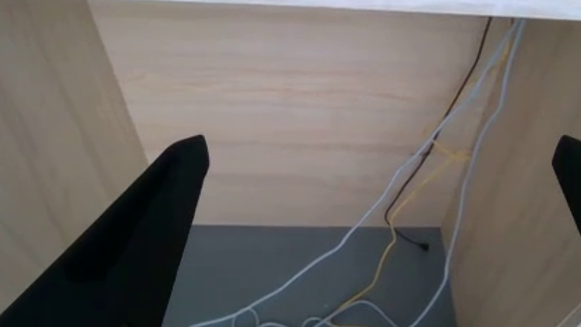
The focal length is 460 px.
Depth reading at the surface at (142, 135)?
1.068 metres.
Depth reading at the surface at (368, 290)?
1.149 metres.
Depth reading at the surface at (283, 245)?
1.248 metres.
